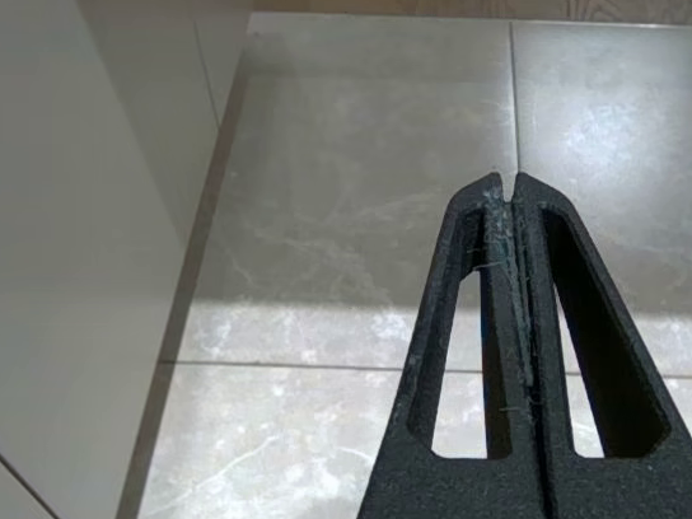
distance from camera to the point at column 228, row 3? Use a full sentence. Answer: The point at column 228, row 3 lies at roughly 995 millimetres from the camera.
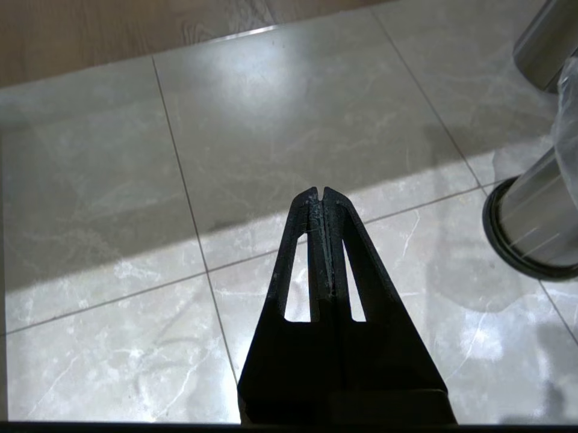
distance from camera to the point at column 392, row 136? Use a full sentence. Answer: The point at column 392, row 136 lies at roughly 918 millimetres from the camera.
